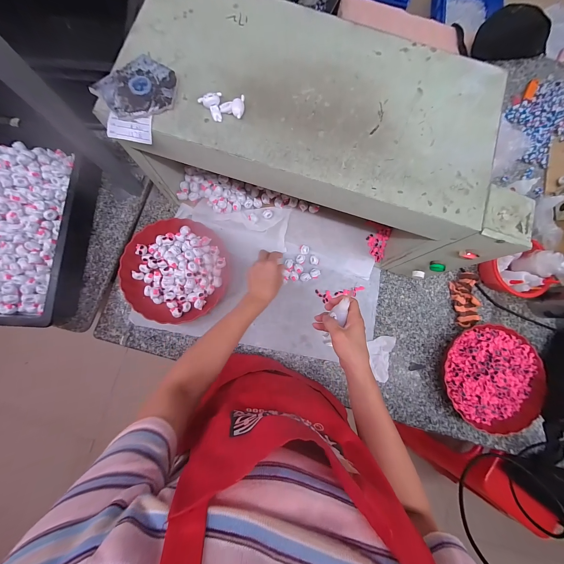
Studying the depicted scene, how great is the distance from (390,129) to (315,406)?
0.446 meters

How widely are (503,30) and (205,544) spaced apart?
129.9 cm

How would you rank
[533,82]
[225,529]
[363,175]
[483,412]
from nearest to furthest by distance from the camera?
[225,529]
[363,175]
[483,412]
[533,82]

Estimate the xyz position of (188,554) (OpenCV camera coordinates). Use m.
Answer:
(-0.054, 0.158, 0.137)

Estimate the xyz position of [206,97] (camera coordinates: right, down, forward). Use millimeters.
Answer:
(-106, -258, 333)

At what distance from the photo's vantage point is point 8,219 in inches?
20.90

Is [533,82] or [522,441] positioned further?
[533,82]

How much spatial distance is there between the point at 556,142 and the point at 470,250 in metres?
0.681

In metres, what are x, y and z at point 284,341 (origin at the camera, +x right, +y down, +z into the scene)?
(0.007, 0.150, 0.602)

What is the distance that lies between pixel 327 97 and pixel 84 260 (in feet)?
2.077

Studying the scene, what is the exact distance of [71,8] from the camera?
0.654 m

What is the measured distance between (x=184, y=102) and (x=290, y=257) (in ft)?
1.227

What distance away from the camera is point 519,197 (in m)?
0.368

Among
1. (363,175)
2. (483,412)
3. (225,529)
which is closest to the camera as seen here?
(225,529)

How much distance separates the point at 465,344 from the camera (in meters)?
0.586

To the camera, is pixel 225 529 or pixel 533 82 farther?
pixel 533 82

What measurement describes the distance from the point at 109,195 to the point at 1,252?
10.00 inches

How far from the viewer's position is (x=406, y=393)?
1.944ft

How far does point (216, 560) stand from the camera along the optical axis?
0.458ft

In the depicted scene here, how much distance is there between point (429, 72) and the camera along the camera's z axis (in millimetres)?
385

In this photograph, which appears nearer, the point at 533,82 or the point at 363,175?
the point at 363,175

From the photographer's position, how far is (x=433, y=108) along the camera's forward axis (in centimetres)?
37.2

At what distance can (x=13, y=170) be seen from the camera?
0.557 metres
